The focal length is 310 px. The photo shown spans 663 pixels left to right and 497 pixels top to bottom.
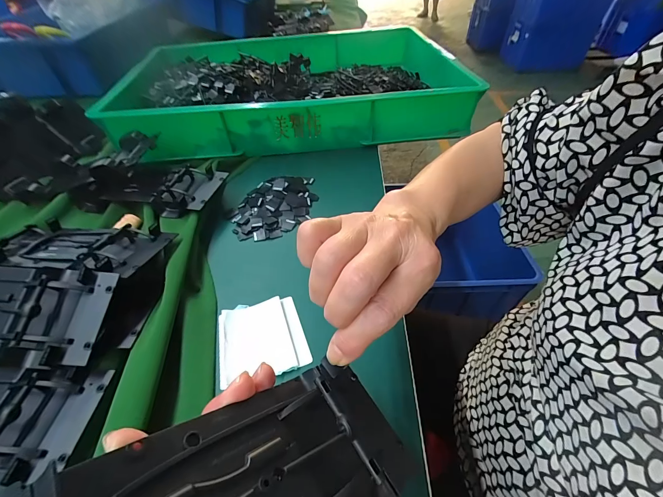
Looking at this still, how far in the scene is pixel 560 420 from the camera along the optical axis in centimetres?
22.8

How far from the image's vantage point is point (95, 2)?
70.8 cm

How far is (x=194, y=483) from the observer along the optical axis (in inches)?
4.25

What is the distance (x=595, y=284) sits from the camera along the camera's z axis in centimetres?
21.8

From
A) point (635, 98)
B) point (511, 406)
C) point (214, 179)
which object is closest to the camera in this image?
point (635, 98)

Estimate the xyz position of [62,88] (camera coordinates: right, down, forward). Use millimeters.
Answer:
(-560, -334, 642)

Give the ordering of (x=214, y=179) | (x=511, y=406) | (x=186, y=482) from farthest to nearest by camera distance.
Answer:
(x=214, y=179) > (x=511, y=406) > (x=186, y=482)

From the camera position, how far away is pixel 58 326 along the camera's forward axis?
0.25 metres

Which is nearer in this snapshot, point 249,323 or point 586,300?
point 586,300

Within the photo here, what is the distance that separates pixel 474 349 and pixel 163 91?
2.053 ft

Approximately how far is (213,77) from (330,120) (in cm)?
22.4

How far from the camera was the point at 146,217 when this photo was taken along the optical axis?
1.170ft

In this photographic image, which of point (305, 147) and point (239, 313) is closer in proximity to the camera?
point (239, 313)

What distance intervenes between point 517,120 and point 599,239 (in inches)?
5.26

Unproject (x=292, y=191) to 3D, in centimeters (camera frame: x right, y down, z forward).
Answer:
(-5.0, -7.4, 39.7)

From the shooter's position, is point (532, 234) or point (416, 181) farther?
point (532, 234)

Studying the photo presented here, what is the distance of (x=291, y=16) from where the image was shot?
1151 mm

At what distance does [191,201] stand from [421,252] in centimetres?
28.9

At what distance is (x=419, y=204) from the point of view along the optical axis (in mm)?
240

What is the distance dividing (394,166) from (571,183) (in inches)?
59.63

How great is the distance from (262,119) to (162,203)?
0.578 ft

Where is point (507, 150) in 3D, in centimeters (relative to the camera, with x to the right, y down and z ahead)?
(17.1, -9.5, 29.9)

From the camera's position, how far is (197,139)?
0.44m
